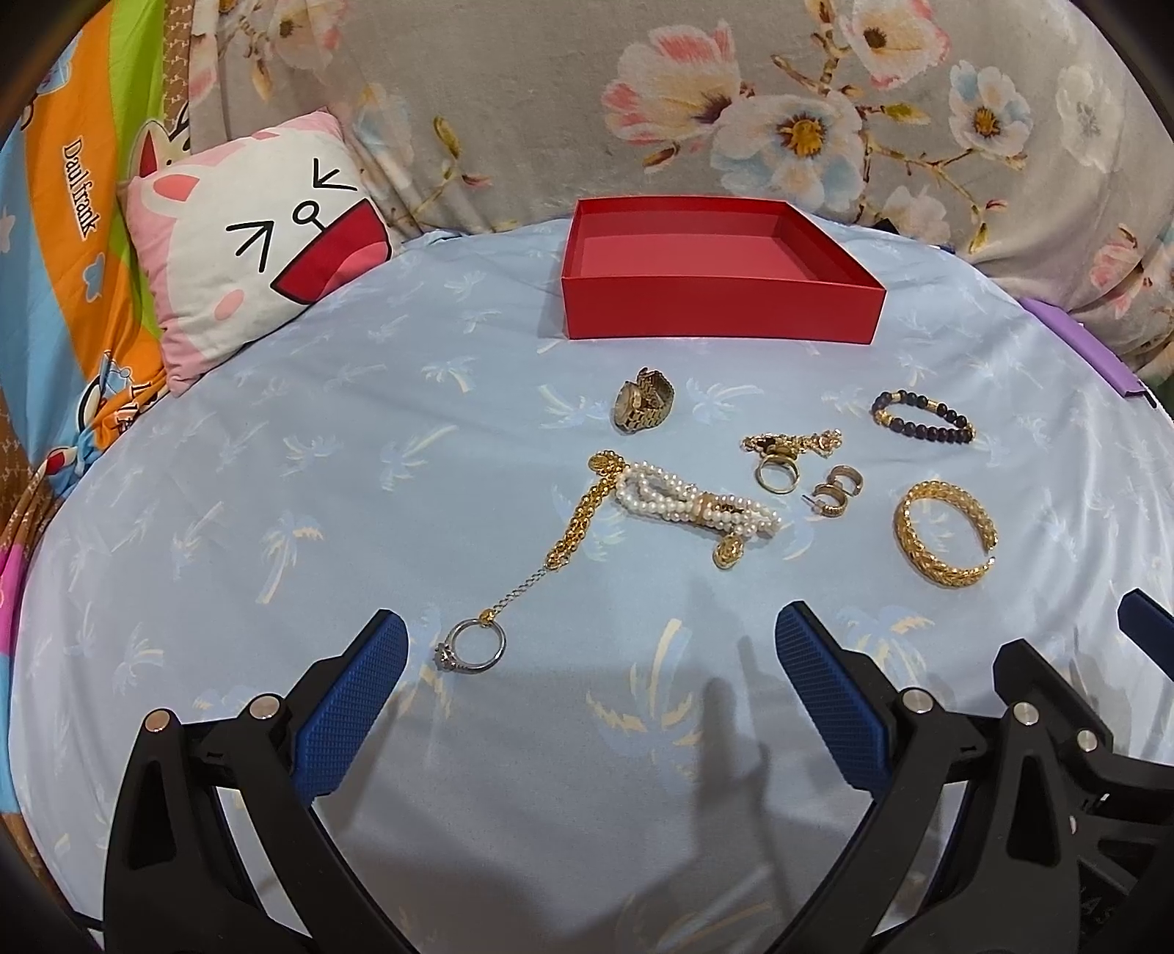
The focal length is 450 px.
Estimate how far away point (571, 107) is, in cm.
43.4
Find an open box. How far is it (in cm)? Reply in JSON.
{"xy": [723, 312], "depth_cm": 28.9}
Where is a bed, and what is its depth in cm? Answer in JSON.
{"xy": [309, 456], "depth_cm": 23.3}
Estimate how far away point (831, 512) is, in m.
0.174
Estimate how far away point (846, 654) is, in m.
0.081
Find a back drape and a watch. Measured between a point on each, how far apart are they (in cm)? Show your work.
Back drape: at (514, 96), depth ≈ 42.1 cm
Watch: at (643, 408), depth ≈ 22.1 cm
Difference in the image plane ≈ 47.0 cm
Depth difference = 42.1 − 22.1 = 20.0 cm
Total distance = √(difference in the image plane² + depth difference²) = √(47.0² + 20.0²) = 51.1 cm
